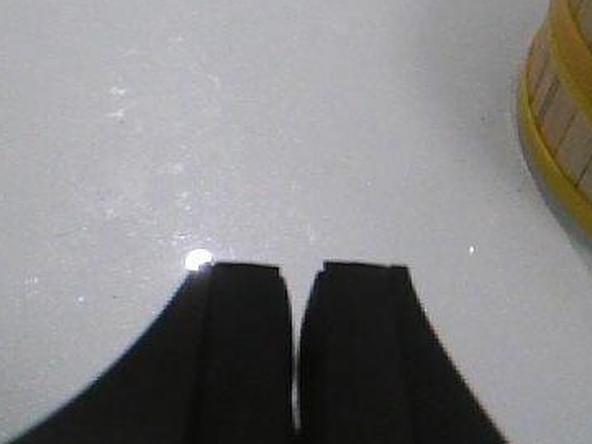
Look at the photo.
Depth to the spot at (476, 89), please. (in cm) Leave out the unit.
42.2

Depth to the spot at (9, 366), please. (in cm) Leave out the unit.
32.5

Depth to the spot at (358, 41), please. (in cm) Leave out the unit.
43.8

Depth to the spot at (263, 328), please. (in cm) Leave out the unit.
10.0

